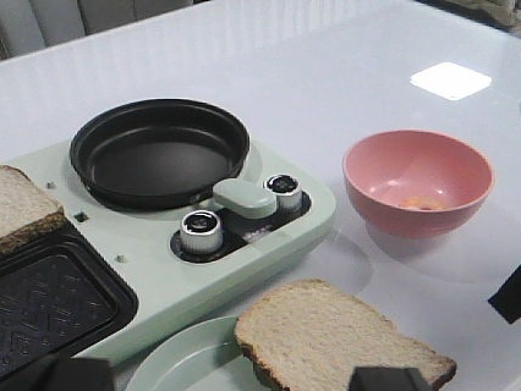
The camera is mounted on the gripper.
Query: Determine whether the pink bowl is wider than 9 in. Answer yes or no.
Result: No
